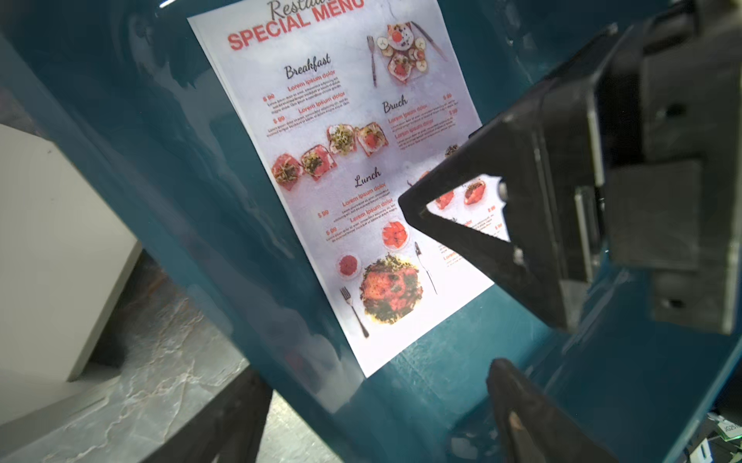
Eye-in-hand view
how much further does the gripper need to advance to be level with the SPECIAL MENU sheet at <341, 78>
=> Roughly 11.3 cm
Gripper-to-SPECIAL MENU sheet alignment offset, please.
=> Left 1.9 cm and up 9.3 cm
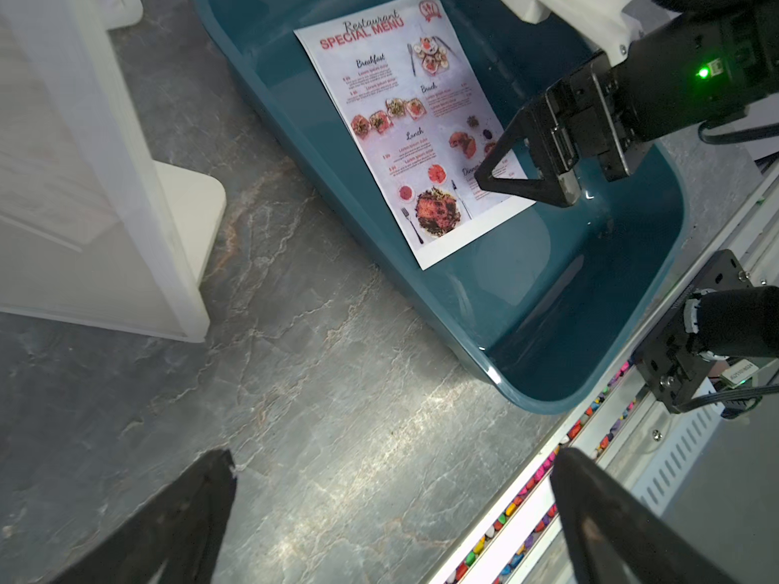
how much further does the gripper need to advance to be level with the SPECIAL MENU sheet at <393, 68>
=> Roughly 28.1 cm
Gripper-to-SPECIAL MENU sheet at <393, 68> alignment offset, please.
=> Right 0.7 cm and up 10.8 cm
